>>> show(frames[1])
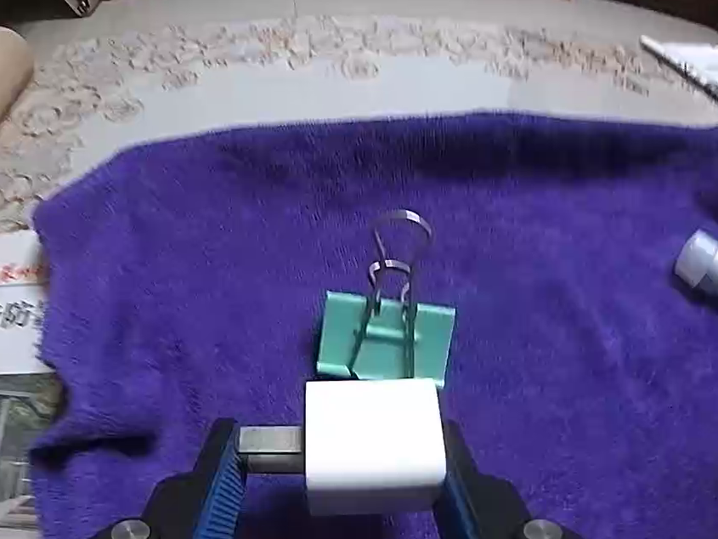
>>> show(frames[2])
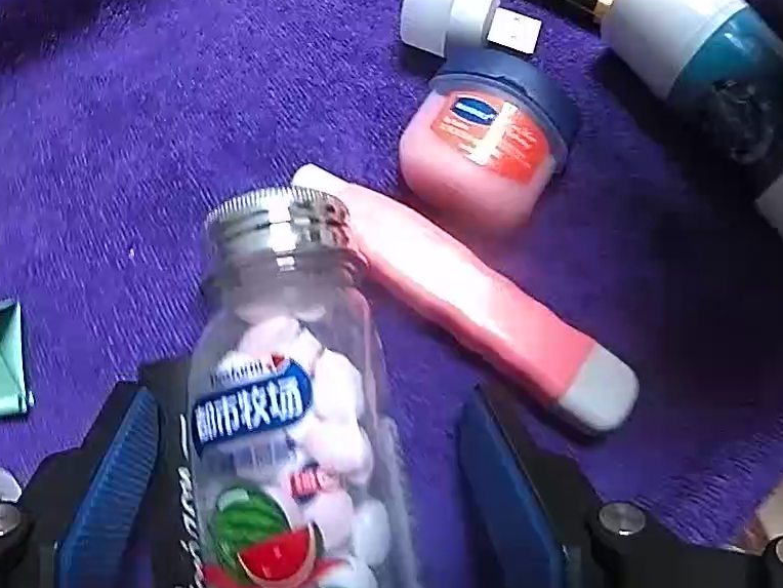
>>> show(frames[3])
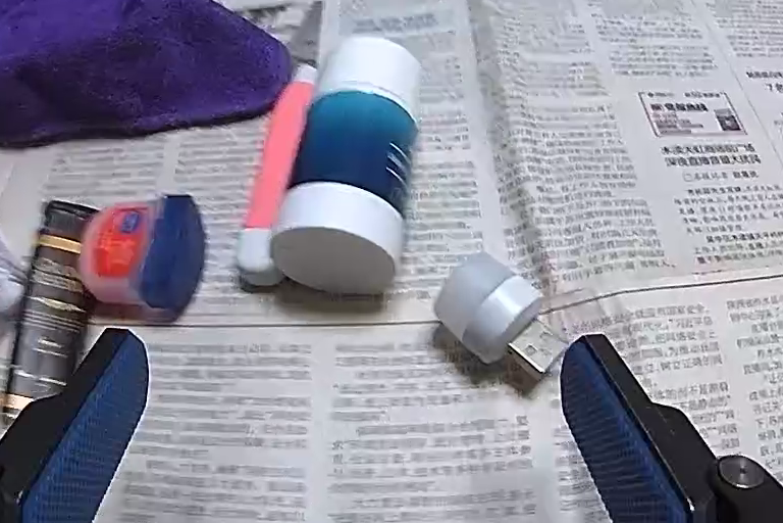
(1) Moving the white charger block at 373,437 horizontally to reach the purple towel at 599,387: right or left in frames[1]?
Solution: Right.
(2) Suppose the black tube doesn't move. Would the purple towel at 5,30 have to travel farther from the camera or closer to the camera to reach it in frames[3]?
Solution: Closer.
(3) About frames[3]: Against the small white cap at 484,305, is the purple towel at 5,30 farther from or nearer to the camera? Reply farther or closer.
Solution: Farther.
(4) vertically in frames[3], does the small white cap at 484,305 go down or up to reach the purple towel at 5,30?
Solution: Up.
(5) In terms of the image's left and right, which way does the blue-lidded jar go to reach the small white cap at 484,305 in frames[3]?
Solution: Right.
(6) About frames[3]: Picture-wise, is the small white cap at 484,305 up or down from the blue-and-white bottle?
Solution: Down.
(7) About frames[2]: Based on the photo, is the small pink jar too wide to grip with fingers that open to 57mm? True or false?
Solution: False.
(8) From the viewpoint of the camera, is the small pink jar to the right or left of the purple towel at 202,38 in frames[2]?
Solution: Right.
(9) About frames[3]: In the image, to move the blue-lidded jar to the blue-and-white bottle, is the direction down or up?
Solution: Up.
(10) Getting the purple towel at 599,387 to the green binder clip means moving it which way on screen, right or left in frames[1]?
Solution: Left.
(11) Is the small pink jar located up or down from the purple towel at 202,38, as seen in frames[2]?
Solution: Down.
